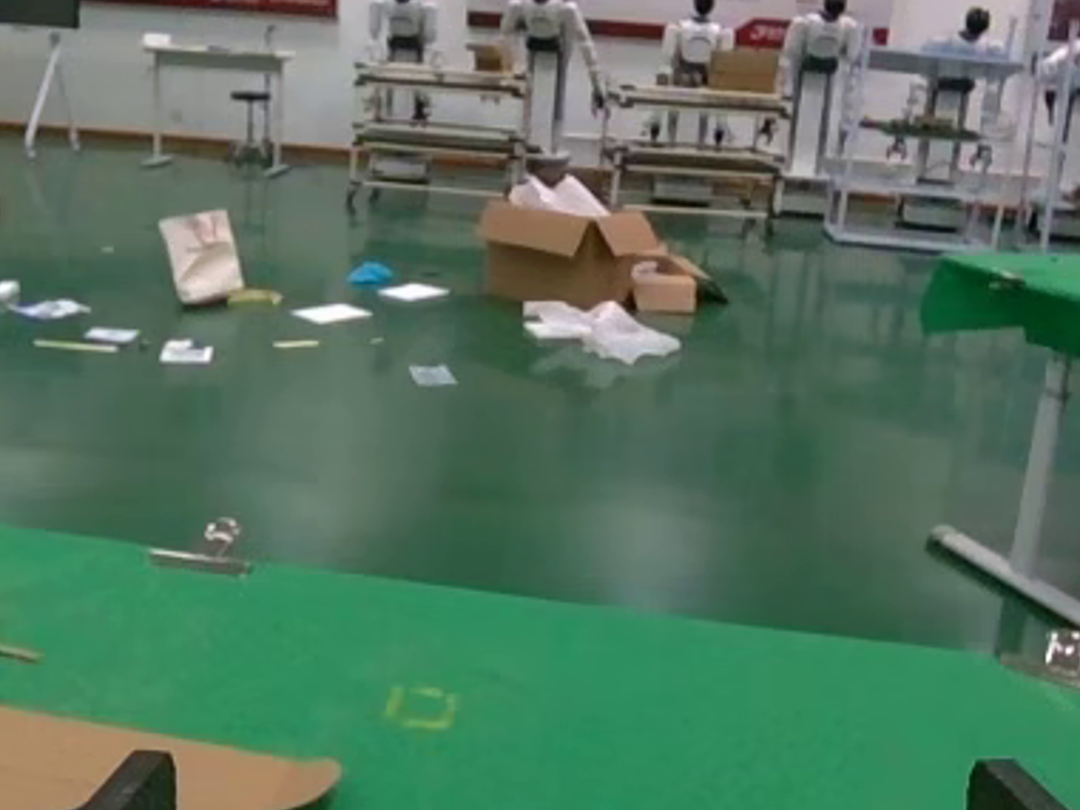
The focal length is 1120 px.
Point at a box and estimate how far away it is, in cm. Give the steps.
Pixel: (547, 257)
Opposite edges: (488, 251), (633, 261)
Size in the image = √((633 - 488)² + (261 - 251)²) = 145 px
True size ≈ 60.6 cm
Depth = focal length × true size / size in the image = 1120 × 60.6 / 145 = 468.1 cm
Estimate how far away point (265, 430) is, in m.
3.18
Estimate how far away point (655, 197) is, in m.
6.33
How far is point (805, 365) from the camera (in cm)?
396.7
